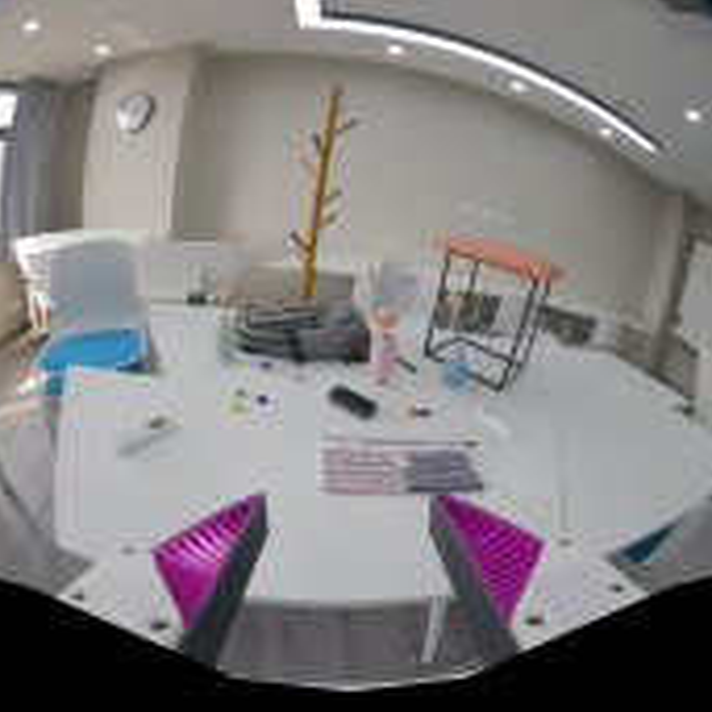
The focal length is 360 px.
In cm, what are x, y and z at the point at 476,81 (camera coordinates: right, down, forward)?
(104.3, -235.7, 230.9)

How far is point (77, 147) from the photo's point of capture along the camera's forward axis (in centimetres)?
241.6

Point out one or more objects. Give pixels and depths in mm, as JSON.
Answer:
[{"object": "red-topped stool", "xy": [497, 256], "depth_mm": 1070}, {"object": "white table", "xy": [281, 480], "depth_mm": 678}, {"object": "pale bottle", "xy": [380, 360], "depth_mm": 1081}, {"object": "wooden coat stand", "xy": [318, 181], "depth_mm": 1504}, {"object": "blue chair", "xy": [93, 314], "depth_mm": 1241}, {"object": "small striped towel", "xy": [401, 468], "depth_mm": 755}]

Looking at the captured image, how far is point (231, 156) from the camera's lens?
264.5cm

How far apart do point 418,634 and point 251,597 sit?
3.311 ft

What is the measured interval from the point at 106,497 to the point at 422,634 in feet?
3.906

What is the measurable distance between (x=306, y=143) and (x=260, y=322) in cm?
225.5

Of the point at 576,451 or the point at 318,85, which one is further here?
the point at 318,85

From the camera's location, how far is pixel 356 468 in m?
0.736

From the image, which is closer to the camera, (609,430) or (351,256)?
(609,430)

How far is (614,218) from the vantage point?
304.6 cm

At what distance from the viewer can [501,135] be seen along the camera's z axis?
269.2 cm

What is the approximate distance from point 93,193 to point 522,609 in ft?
11.506

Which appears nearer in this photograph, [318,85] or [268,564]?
[268,564]

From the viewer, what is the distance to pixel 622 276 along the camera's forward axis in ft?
10.963

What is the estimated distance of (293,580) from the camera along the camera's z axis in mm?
474

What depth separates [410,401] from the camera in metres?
1.054

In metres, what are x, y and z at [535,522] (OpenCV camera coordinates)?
(0.379, 0.349, 0.643)
